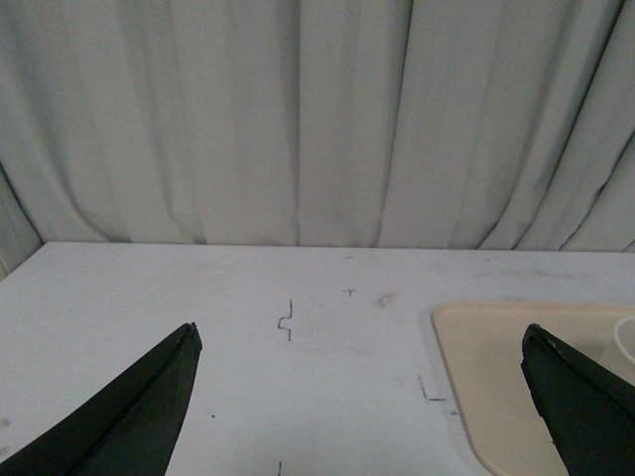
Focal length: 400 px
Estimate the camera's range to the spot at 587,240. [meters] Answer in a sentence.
The estimated depth of the spot at 587,240 from the camera is 0.602 meters.
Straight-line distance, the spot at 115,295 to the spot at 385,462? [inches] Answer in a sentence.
A straight line from the spot at 115,295 to the spot at 385,462 would be 15.3 inches long.
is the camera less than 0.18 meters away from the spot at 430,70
no
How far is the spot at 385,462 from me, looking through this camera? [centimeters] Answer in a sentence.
Seen from the camera, the spot at 385,462 lies at a depth of 32.6 centimeters.
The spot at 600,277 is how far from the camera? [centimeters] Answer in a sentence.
The range from the camera to the spot at 600,277 is 55.9 centimeters.
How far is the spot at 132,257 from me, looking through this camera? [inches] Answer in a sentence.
Along the camera's viewing axis, the spot at 132,257 is 23.4 inches out.
